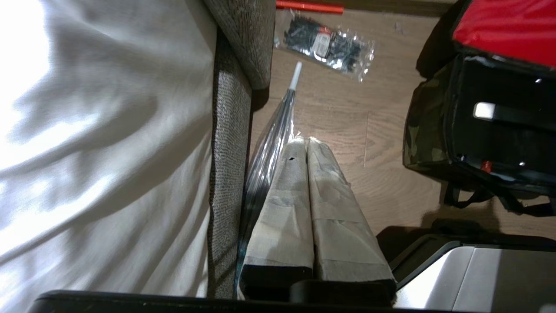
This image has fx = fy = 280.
which nearer the surface at (451, 140) or the sofa at (232, 131) = the sofa at (232, 131)
relative depth the surface at (512, 280) wrt the surface at (179, 203) = 14.7cm
sensor-to-surface at (259, 171) distance = 62.3cm
estimated depth of the surface at (79, 202) = 12.8cm
the surface at (130, 236) depth estimate = 16.6cm
range the surface at (512, 280) to the sofa at (232, 131) = 43.0cm
3D dist the surface at (130, 236) to the surface at (451, 140) = 50.7cm
